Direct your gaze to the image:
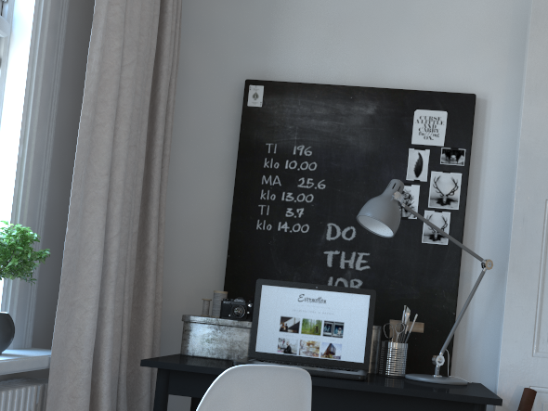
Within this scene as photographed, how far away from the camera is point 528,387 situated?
10.0ft

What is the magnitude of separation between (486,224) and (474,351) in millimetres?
518

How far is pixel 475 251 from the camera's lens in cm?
332

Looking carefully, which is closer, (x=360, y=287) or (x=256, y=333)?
(x=256, y=333)

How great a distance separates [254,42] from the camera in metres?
3.58

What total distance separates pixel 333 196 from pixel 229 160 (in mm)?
478

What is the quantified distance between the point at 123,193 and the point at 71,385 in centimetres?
67

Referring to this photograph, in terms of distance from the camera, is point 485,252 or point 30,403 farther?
point 485,252

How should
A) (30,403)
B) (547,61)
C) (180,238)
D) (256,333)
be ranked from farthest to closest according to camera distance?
1. (180,238)
2. (547,61)
3. (256,333)
4. (30,403)

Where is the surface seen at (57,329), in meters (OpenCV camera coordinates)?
(-0.68, 0.39, 2.59)

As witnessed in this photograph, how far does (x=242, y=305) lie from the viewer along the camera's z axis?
305 centimetres

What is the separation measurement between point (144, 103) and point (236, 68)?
55cm

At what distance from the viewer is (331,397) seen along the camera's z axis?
103 inches

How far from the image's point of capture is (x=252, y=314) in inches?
120

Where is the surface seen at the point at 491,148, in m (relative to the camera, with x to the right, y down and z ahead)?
(0.89, -0.23, 3.37)

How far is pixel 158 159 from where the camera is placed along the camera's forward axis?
3.24 meters

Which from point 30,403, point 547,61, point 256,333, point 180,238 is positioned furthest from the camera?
point 180,238

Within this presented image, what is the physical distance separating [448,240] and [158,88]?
129 centimetres

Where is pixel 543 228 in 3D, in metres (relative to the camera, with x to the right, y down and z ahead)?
(1.04, 0.09, 3.14)

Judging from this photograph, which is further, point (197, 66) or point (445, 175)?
point (197, 66)

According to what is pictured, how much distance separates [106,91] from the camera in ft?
9.12

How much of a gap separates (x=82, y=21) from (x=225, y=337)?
4.22 ft

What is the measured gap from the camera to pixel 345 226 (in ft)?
11.0
